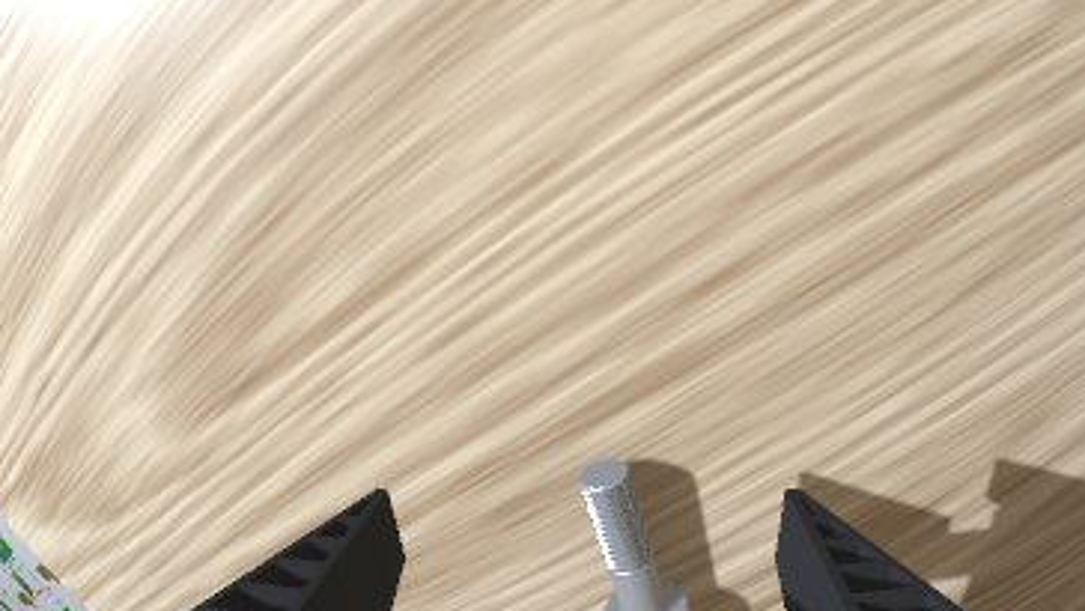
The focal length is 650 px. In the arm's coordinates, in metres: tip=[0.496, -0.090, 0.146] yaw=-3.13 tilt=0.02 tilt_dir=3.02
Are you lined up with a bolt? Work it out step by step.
Bolt: at (633, 570)
Going straight down, the gripper lands at: (594, 337)
Gap right in the picture ≈ 0.010 m
Gap up in the picture ≈ -0.072 m
Picture right, in the arm's axes = (cos(yaw), sin(yaw)) = (cos(-3.13), sin(-3.13)) = (-1.000, -0.012)
Picture up, in the arm's axes = (-sin(yaw), cos(yaw)) = (0.012, -1.000)
Move = gap right × picture right + gap up × picture up = 0.010 × (-1.000, -0.012) + (-0.072) × (0.012, -1.000) = (-0.011, 0.072) m
Goal = tip + move = (0.496, -0.090) + (-0.011, 0.072) = (0.485, -0.018) m
Distance to move = √((-0.011)² + 0.072²) = 0.073 m
Lined up (within 0.02 m)? 0.073 ≥ 0.02, so no
